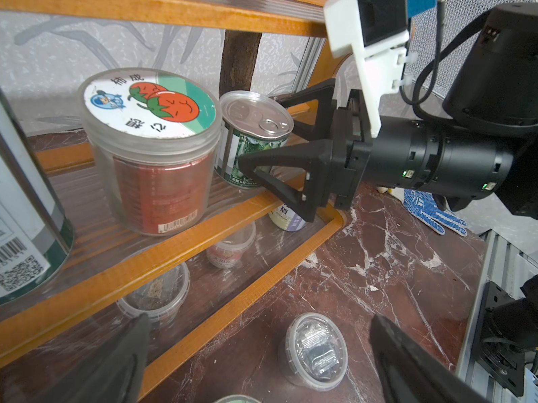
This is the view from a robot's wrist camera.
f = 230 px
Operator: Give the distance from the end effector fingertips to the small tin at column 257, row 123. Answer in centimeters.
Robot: approx 16.6 centimeters
